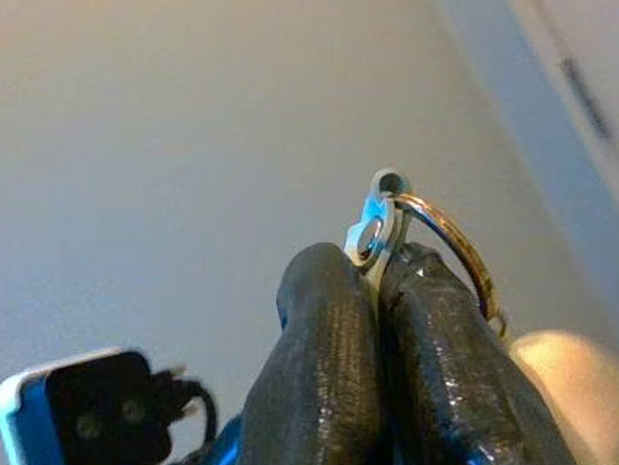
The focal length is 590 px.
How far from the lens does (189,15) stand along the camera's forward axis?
2.181ft

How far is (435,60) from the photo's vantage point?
808 mm

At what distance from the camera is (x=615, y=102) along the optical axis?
0.747m

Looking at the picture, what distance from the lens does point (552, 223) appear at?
803 millimetres

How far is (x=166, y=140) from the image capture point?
60.6 cm

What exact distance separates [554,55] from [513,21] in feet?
0.242

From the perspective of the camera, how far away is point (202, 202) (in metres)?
0.601

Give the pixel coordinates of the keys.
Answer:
(375, 230)

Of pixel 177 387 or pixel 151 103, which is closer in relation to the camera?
pixel 177 387

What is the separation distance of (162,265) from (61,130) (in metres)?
0.159

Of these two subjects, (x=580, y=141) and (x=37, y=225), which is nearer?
(x=37, y=225)

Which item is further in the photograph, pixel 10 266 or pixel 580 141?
pixel 580 141

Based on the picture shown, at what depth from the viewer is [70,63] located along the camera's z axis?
590mm

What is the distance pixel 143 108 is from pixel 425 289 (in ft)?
1.890

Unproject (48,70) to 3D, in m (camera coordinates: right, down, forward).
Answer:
(-0.252, -0.156, 0.579)

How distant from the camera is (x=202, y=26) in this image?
666mm

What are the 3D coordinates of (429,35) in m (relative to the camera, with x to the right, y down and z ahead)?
(0.167, -0.273, 0.818)

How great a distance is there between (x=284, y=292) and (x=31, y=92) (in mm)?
562
